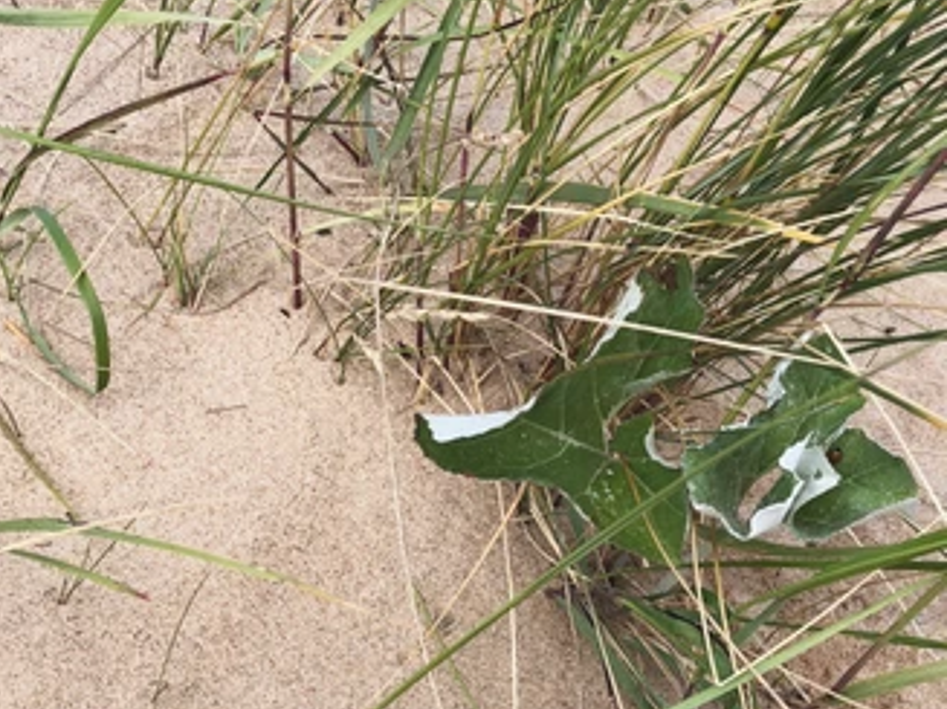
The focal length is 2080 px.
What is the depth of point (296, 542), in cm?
74.1
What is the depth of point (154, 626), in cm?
71.9
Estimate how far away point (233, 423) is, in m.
0.76
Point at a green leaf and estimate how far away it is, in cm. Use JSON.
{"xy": [583, 406], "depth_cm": 67.1}
